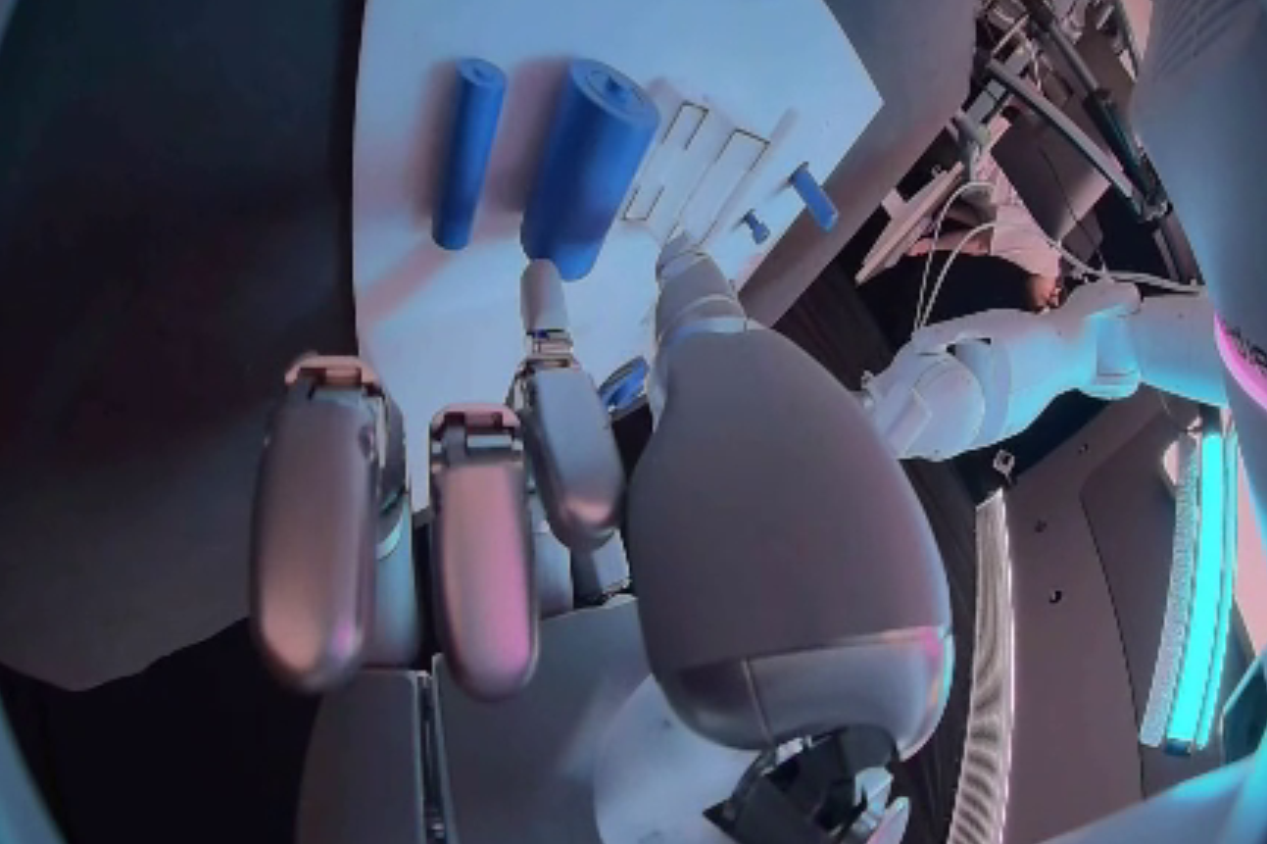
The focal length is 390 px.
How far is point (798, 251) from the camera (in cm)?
49.9
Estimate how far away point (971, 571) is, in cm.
182.6
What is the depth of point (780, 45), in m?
0.163
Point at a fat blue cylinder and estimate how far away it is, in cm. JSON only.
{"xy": [586, 166], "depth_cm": 11.5}
